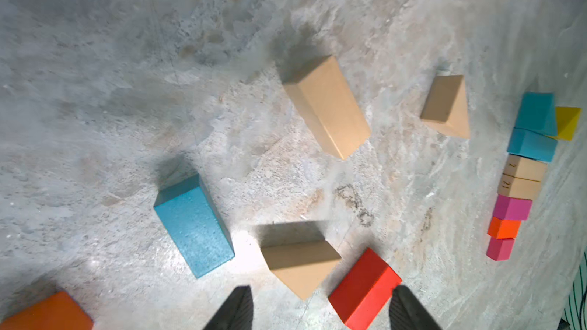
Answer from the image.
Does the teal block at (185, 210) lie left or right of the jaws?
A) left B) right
A
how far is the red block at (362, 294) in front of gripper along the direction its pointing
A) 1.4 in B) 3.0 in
B
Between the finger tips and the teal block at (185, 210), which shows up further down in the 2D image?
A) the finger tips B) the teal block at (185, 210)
A
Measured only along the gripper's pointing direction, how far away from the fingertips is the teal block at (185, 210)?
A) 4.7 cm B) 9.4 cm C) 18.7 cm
A
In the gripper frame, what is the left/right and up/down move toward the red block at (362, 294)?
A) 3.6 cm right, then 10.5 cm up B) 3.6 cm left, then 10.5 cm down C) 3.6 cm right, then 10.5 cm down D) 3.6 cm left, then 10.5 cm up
C
